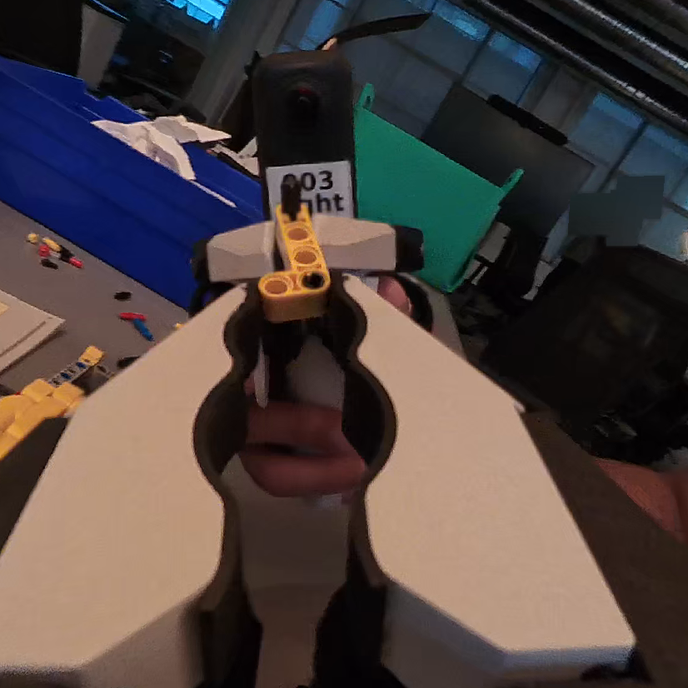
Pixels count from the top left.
Q: am i right that the yellow beam at (294,270) is further from camera than the spot at (199,511)
Answer yes or no.
A: Yes
Q: How far is it from the yellow beam at (294,270) over to the spot at (330,644)? I need it in inches. No need to be exact. Number only.
A: 8
Q: Which one is deeper in the image, the spot at (418,503) or the spot at (330,644)?
A: spot at (330,644)
Q: I need the actual distance from the spot at (393,296) to the spot at (418,503), not the on-screen one. I need it in inches. No need to be exact. Number only.
A: 6
Q: Could you estimate how far the spot at (122,217) is from the camera? I need it in inches. No need to be exact. Number only.
A: 22
Q: What's the range from the camera to the spot at (14,461)? I need it in inches. No need to be exact. Number only.
A: 3
Q: What is the distance between the camera and the spot at (67,230)? I need it in inches. No need to be exact. Number only.
A: 23
Q: Estimate, in the real 3D scene, the distance from the spot at (122,217) to the spot at (14,461). I need it in inches. No need to be exact. Number only.
A: 20
